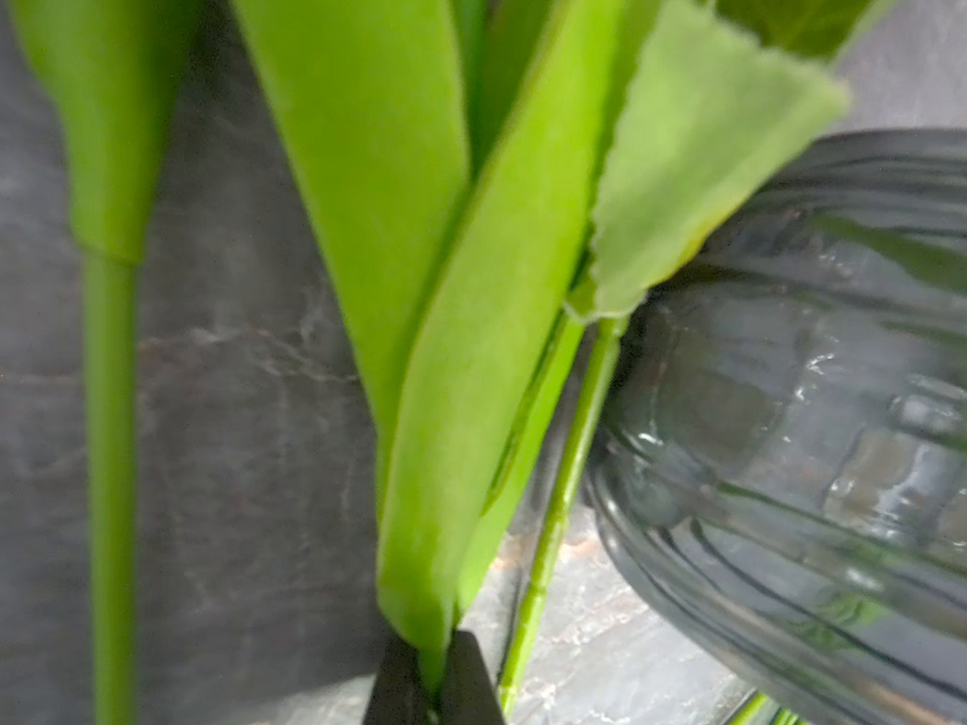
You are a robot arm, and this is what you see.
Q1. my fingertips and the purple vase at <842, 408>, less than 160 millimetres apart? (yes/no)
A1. Yes

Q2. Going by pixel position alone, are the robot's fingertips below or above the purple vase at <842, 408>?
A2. Below

